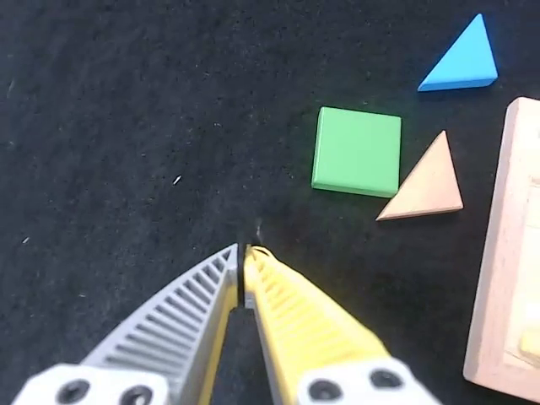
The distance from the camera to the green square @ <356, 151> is 159 mm.
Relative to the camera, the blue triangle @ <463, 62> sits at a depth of 170 mm.
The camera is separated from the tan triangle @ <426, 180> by 158 mm.
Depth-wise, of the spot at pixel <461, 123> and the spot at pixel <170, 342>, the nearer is the spot at pixel <170, 342>.
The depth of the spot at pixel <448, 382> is 146 mm.
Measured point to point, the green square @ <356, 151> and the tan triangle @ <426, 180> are 31 mm apart.
